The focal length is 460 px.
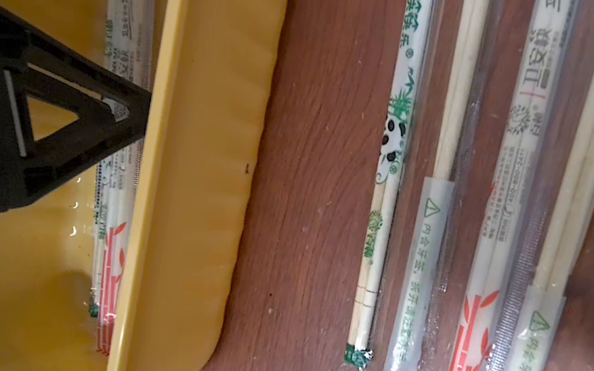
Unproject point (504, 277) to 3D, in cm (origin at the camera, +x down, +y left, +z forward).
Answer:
(3.0, -7.3, 14.6)

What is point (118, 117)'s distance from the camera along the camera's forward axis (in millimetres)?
260

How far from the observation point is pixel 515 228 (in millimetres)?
146

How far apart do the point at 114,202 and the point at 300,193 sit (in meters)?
0.119

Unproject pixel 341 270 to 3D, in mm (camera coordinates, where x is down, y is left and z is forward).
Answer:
(34, -20, 194)

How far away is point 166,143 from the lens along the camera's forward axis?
7.13 inches

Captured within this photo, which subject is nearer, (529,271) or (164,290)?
(529,271)

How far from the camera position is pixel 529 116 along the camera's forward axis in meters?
0.146

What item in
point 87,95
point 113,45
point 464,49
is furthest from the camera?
point 113,45

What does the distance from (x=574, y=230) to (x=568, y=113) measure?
0.036m

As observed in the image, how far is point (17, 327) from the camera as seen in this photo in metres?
0.289

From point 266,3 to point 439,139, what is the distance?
92 mm

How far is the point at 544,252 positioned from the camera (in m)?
0.139

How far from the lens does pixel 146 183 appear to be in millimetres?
178

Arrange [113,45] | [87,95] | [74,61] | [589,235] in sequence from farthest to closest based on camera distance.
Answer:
[113,45]
[87,95]
[74,61]
[589,235]

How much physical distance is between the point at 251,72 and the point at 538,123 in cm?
12.0

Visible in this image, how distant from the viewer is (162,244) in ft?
0.616

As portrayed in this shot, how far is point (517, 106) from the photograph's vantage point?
149 millimetres

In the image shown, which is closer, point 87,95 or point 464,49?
point 464,49

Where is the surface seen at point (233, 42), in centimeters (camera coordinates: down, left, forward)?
(-5.1, 2.2, 19.8)

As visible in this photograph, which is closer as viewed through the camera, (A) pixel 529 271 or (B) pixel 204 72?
(A) pixel 529 271

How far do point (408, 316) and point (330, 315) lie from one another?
41 mm

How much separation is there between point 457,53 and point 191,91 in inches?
3.88
